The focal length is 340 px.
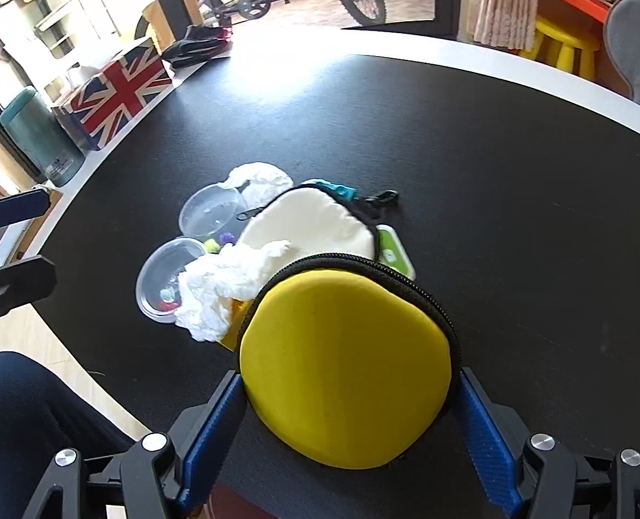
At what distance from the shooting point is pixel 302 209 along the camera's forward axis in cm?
19.5

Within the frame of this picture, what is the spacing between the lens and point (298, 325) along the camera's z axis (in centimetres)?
10.1

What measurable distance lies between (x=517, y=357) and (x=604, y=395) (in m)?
0.07

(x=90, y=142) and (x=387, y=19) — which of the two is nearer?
(x=90, y=142)

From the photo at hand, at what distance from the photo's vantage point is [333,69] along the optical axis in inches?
14.04

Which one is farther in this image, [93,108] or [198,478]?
[93,108]

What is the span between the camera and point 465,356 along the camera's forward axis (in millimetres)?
167

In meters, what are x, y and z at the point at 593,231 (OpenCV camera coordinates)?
(0.202, -0.026, 0.188)

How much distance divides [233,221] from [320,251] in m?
0.08

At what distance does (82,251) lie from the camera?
0.28 m

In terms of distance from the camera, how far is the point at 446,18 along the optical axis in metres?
1.10

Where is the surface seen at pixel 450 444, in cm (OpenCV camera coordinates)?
(6.6, 9.5, 14.4)

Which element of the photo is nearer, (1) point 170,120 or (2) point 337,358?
(2) point 337,358

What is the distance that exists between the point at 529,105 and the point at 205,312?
0.35 meters

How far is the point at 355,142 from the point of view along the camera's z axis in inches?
10.78

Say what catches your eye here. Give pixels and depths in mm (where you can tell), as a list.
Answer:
- teal bottle [41, 139]
- round yellow zip pouch [346, 362]: 97 mm

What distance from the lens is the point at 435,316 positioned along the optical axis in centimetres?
9.6

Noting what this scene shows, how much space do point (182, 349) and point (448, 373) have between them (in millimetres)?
174
